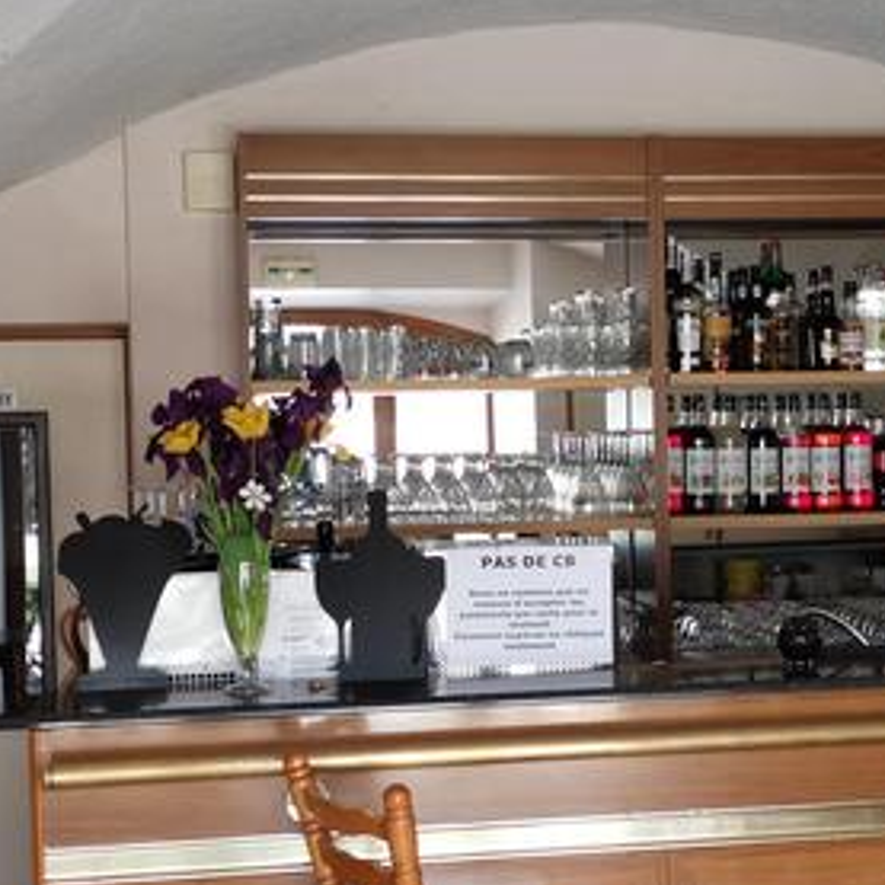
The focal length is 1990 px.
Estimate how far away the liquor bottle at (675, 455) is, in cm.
524.4
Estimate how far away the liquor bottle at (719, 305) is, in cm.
523.2
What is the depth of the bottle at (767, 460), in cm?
508.0
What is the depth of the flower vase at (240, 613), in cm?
339.0
